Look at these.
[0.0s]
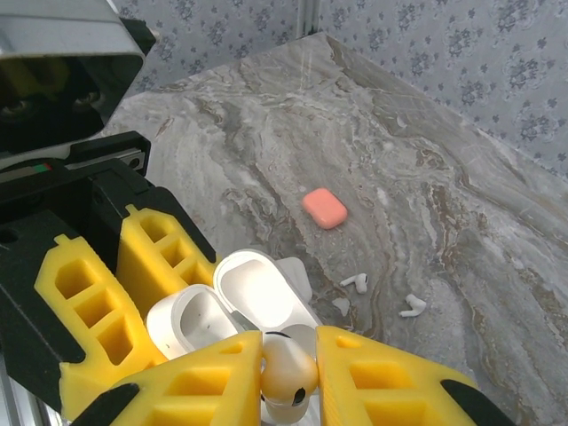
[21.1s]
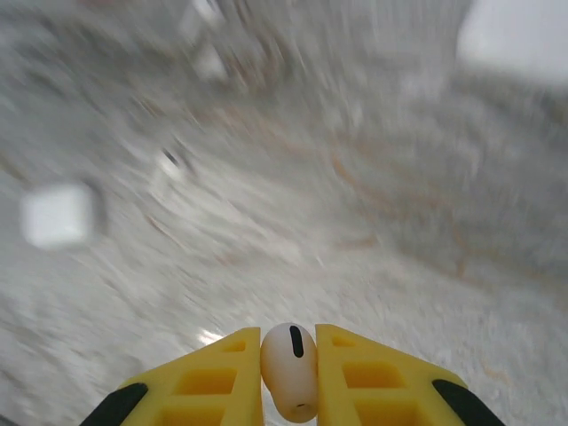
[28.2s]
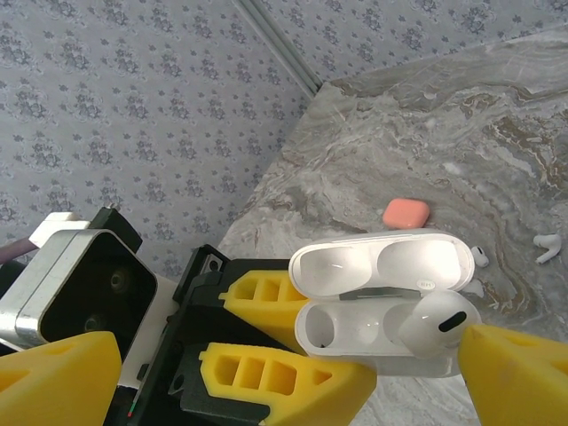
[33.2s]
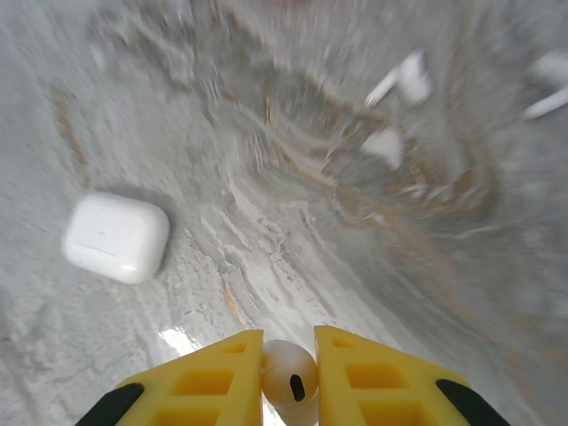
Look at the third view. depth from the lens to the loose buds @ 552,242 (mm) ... 335
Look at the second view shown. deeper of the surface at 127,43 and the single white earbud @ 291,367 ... surface at 127,43
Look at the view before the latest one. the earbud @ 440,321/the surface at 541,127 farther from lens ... surface at 541,127
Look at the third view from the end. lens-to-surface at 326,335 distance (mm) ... 85
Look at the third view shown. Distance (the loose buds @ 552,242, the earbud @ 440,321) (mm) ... 323
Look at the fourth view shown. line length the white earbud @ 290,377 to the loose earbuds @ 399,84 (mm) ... 149
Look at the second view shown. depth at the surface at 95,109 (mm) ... 261
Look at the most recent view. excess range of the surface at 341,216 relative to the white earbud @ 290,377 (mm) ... 94
